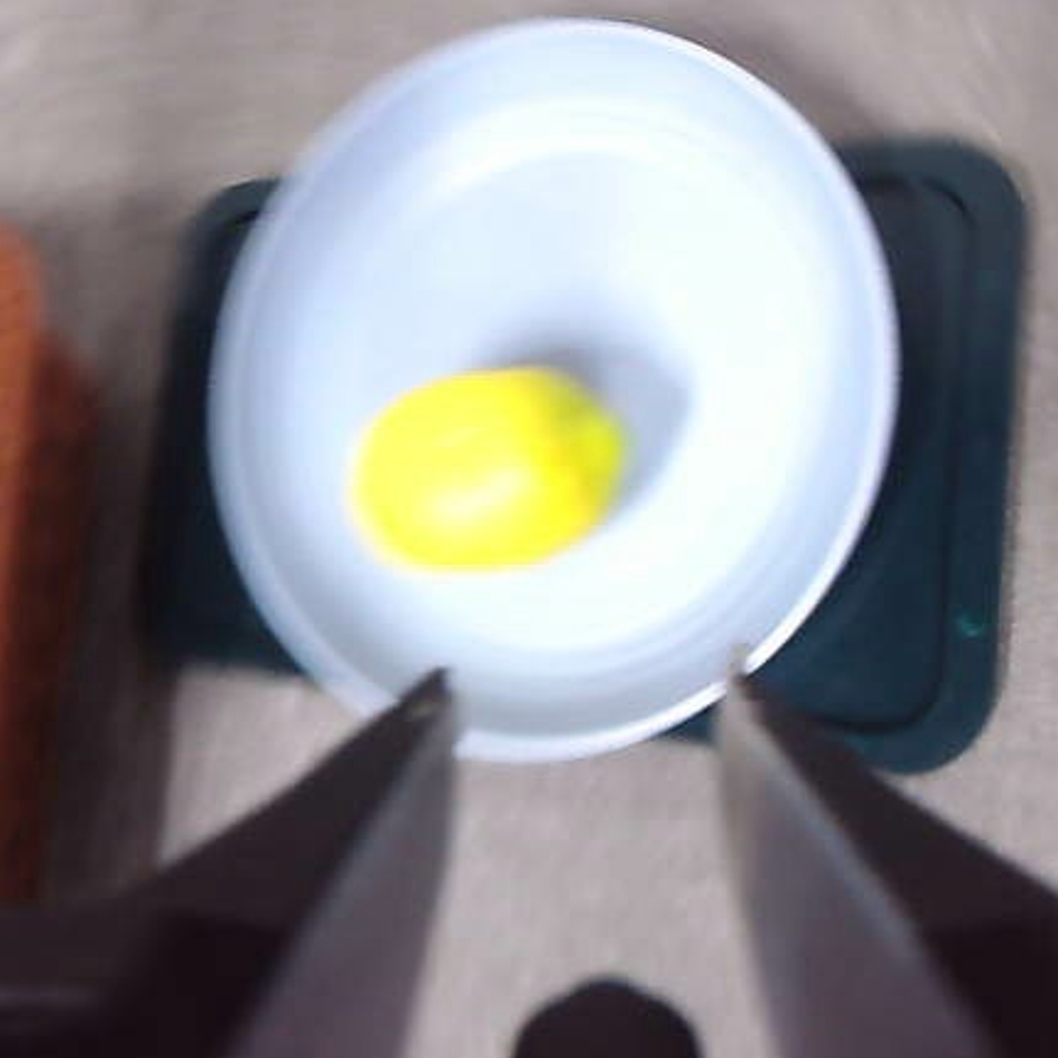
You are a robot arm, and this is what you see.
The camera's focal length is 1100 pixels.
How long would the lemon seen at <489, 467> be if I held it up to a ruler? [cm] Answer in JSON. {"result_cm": 6.8}
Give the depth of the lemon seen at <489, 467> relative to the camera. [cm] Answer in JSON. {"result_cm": 26.0}
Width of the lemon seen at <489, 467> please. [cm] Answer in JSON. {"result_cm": 4.7}
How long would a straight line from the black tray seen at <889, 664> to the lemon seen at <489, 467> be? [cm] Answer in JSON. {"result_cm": 11.0}
